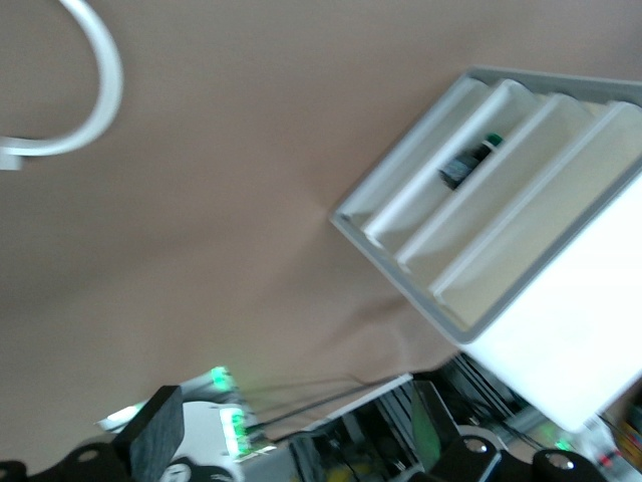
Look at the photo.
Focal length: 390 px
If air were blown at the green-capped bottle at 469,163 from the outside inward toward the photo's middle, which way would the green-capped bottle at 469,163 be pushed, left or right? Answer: Left
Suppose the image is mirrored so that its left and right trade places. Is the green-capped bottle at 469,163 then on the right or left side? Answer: Left
